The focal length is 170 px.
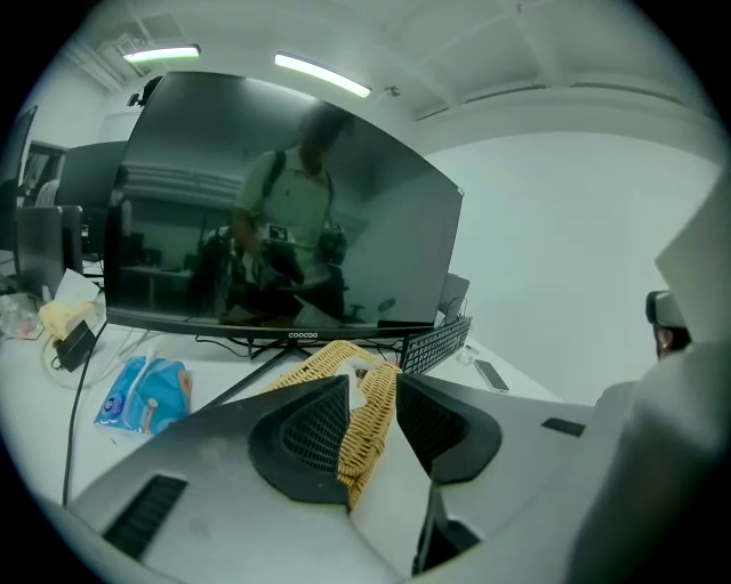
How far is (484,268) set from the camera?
75.8cm

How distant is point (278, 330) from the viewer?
0.226 meters

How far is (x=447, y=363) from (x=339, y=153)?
57.9cm

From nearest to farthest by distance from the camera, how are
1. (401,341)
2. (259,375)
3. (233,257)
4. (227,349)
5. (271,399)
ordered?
(271,399)
(233,257)
(259,375)
(227,349)
(401,341)

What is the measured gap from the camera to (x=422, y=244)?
1.063ft

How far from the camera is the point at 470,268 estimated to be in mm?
825

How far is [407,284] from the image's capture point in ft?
1.081

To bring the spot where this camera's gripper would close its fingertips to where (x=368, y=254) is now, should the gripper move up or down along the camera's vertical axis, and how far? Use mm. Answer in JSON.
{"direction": "up", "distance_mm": 111}

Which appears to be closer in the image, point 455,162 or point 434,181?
point 434,181

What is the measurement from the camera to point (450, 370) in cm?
45.3

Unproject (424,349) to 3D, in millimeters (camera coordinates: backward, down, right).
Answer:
(-347, 126, 120)

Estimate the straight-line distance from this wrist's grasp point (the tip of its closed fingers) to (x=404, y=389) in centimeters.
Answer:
2.4

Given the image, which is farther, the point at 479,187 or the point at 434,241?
the point at 479,187

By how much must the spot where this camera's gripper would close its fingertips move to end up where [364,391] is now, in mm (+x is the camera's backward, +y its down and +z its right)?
(-87, 73, -12)

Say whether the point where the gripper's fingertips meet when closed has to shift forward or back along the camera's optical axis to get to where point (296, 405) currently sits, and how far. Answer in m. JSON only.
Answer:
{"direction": "back", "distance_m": 0.051}

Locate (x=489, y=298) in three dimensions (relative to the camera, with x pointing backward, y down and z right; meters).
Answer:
(-0.714, 0.035, 0.573)

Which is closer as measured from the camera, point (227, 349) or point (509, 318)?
point (227, 349)

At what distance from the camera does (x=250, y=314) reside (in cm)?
20.5

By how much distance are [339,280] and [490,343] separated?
767mm

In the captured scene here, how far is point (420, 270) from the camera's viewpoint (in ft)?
1.114

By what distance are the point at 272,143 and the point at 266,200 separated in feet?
0.253

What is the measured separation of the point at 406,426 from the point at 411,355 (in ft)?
0.794

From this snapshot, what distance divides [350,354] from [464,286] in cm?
52.2

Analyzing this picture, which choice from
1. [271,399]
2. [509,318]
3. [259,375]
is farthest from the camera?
[509,318]

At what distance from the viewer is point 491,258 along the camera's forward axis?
29.04 inches

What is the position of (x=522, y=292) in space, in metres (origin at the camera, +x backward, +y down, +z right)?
(-0.596, 0.007, 0.667)
